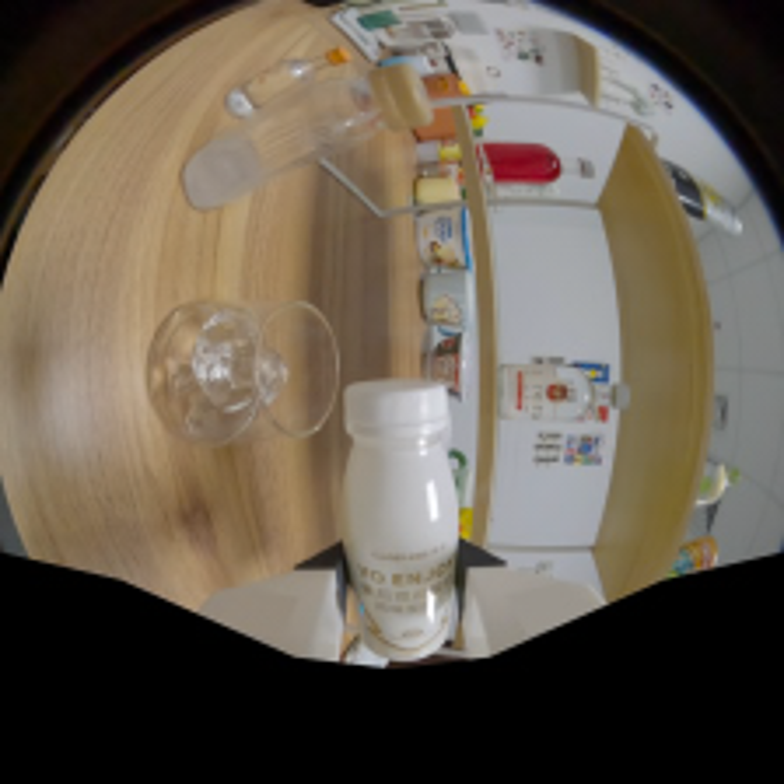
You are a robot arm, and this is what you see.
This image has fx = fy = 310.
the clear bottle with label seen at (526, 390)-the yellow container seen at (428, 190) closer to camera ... the clear bottle with label
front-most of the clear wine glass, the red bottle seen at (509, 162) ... the clear wine glass
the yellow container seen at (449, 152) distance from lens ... 0.55 m
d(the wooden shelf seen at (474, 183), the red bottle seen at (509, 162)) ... 0.05 m
